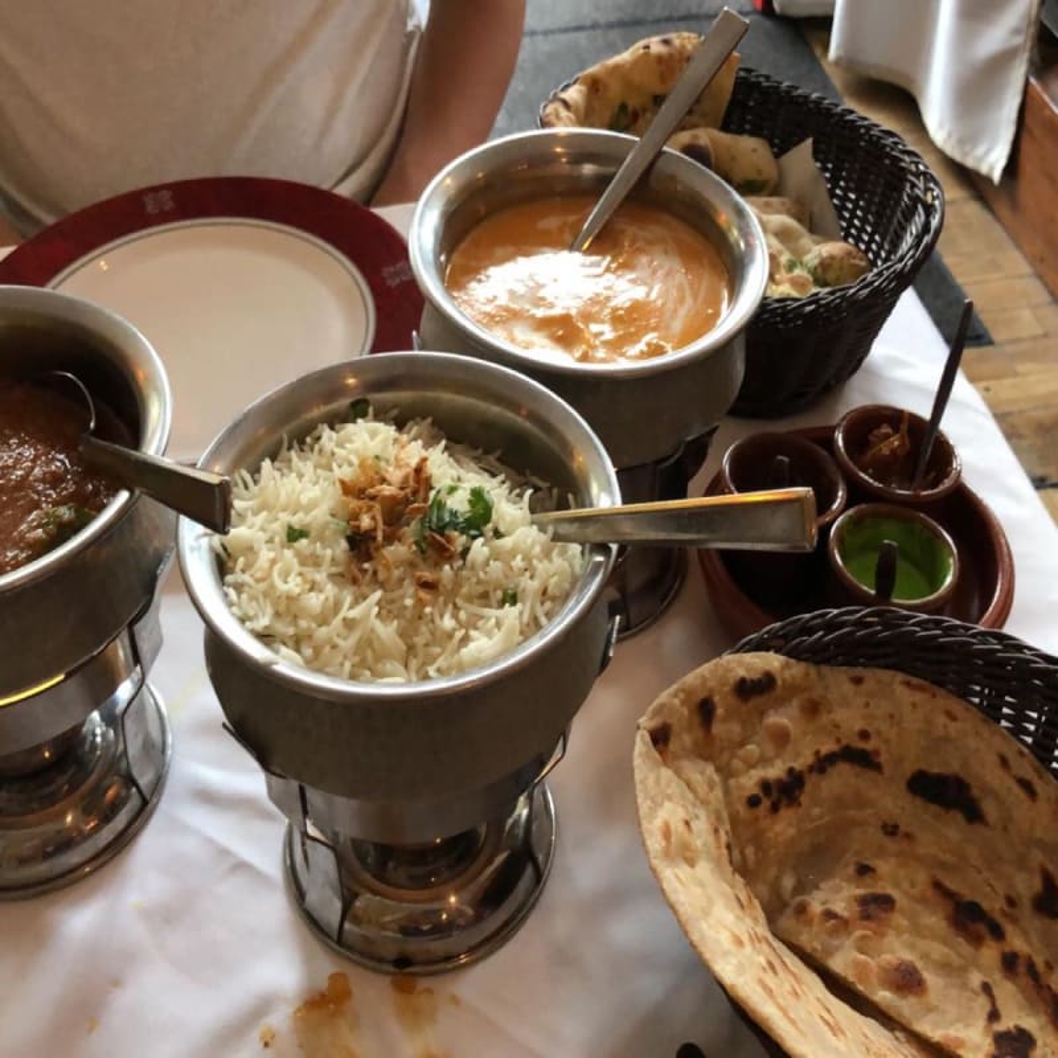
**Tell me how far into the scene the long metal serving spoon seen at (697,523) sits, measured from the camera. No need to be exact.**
563 millimeters

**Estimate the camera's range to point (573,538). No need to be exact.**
587 millimeters

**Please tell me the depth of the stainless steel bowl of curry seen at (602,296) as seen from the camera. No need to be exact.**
720 millimeters

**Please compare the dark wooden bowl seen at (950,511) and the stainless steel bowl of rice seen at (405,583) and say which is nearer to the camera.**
The stainless steel bowl of rice

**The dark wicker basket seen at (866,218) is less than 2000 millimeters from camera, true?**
Yep

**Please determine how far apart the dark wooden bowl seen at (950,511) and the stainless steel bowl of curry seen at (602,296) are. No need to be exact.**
179 millimeters

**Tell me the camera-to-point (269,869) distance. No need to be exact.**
658 millimeters

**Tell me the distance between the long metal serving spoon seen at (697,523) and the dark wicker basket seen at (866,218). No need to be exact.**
379 millimeters

